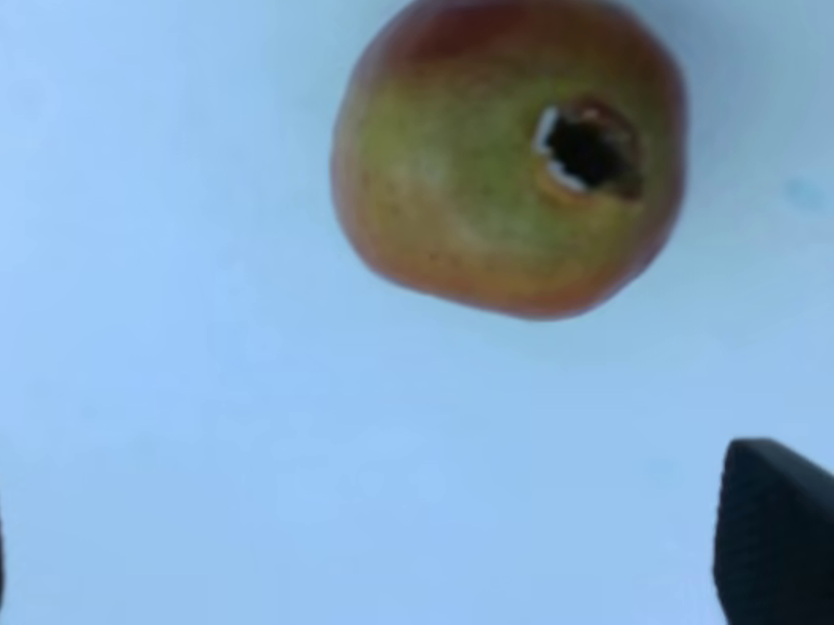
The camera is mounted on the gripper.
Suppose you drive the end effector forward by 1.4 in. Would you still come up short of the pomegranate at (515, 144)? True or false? True.
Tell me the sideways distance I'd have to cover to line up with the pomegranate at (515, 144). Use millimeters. 31 mm right.
